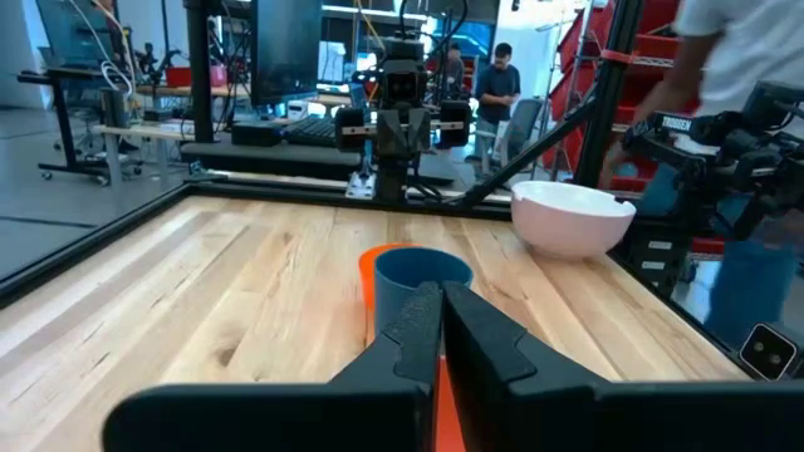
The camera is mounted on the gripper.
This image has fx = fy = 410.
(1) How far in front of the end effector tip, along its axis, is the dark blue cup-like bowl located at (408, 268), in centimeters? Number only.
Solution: 22.9
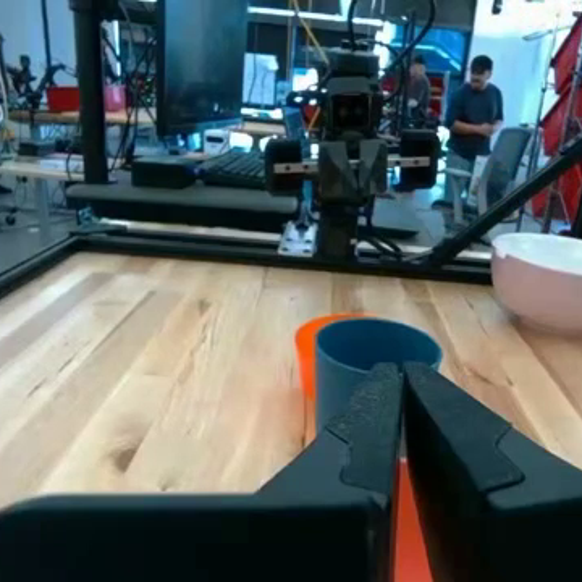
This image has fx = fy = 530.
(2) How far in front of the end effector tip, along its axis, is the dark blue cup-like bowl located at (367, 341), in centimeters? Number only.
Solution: 23.1
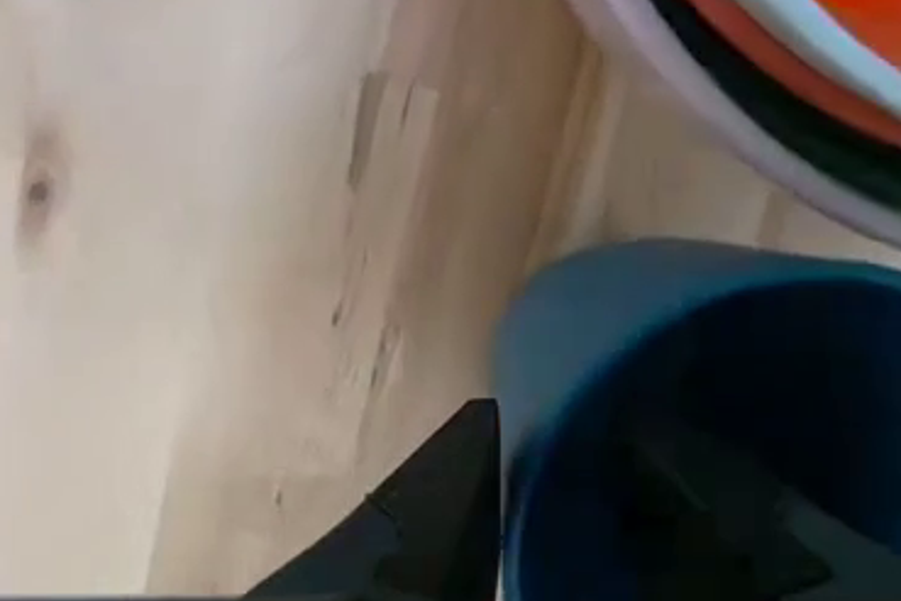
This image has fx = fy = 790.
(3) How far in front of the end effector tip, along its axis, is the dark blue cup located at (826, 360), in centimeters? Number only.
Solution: 3.1
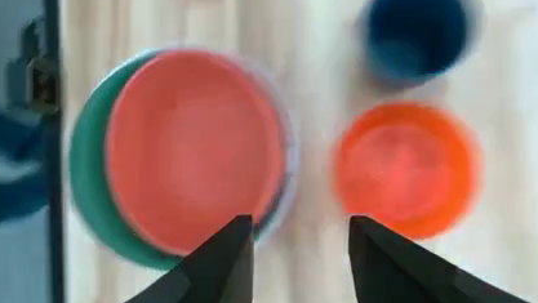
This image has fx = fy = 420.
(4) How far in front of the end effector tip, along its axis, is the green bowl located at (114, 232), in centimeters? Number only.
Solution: 19.1
